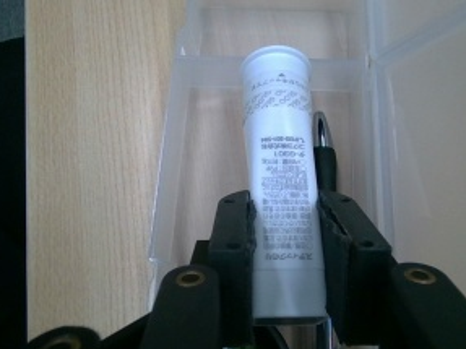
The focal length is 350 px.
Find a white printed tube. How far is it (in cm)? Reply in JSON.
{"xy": [289, 296], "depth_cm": 8.6}
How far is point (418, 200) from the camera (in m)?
0.135
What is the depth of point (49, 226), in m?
0.136
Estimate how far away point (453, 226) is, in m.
0.132
